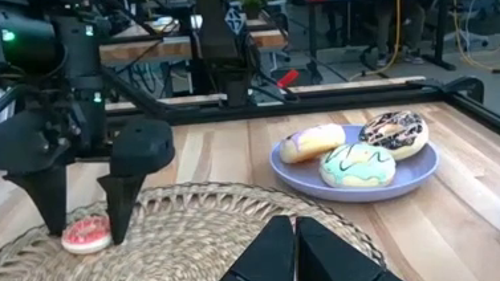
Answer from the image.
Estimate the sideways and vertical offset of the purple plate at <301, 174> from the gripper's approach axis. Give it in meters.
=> 0.037 m to the right, then 0.130 m down
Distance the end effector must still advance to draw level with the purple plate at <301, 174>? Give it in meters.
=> Around 0.384 m
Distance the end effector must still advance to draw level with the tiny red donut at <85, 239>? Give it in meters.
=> Around 0.252 m
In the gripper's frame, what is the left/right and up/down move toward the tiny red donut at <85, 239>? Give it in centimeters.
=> 17.2 cm to the left, then 14.3 cm down
